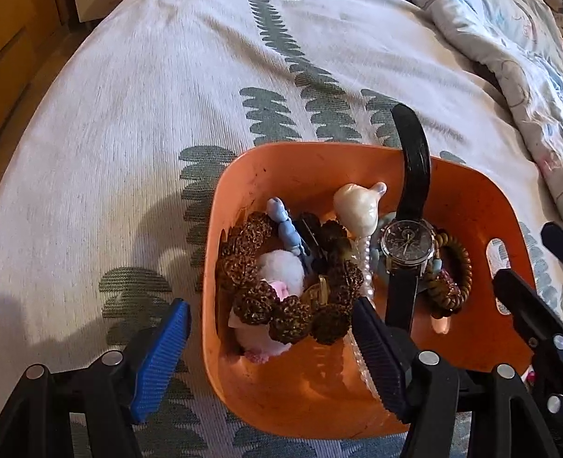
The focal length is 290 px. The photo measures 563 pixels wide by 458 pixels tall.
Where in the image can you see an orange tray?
(468, 185)

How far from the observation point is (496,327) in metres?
0.157

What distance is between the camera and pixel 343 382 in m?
0.161

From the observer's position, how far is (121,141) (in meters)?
0.197

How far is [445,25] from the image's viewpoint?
46.1 centimetres

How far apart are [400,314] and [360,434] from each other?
89mm

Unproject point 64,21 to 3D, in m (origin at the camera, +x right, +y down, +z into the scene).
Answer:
(-1.061, -1.046, 0.827)

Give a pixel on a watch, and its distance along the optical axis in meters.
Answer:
(408, 246), 0.181 meters

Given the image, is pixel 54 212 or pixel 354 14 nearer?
pixel 54 212

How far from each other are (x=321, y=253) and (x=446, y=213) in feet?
0.391

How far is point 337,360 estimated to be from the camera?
0.549 ft

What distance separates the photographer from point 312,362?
164mm

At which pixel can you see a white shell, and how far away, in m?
(357, 206), 0.168 m

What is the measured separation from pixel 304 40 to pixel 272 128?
0.188m

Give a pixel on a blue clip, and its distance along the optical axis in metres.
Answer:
(285,227), 0.171 metres

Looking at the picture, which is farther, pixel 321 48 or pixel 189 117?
pixel 321 48

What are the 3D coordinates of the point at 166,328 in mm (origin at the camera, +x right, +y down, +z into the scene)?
(-37, 32, 84)

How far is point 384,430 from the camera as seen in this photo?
0.315 feet

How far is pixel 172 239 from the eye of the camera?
179 millimetres

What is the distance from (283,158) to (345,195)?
0.144ft

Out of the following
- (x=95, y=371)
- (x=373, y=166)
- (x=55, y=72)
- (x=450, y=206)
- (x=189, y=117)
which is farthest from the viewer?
(x=55, y=72)
